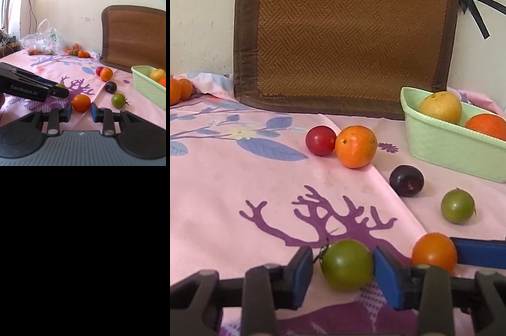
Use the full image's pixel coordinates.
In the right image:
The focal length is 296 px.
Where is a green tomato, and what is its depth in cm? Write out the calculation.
Pixel: (347, 265)
Endpoints: (339, 240), (356, 290)
Apparent size = sqrt((356 - 339)^2 + (290 - 240)^2) = 53 px
True size ≈ 2.8 cm
Distance = focal length * true size / apparent size = 296 * 2.8 / 53 = 15.6 cm
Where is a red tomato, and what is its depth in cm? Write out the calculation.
Pixel: (320, 140)
Endpoints: (305, 137), (335, 143)
Apparent size = sqrt((335 - 305)^2 + (143 - 137)^2) = 31 px
True size ≈ 2.9 cm
Distance = focal length * true size / apparent size = 296 * 2.9 / 31 = 27.7 cm
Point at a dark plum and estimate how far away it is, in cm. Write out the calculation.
Pixel: (405, 180)
Endpoints: (394, 168), (419, 192)
Apparent size = sqrt((419 - 394)^2 + (192 - 168)^2) = 35 px
True size ≈ 2.9 cm
Distance = focal length * true size / apparent size = 296 * 2.9 / 35 = 24.5 cm
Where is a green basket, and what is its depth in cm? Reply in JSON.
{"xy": [443, 150], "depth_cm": 30.7}
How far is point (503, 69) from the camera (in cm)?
60.0
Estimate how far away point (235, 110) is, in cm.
35.2
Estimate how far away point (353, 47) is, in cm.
44.6
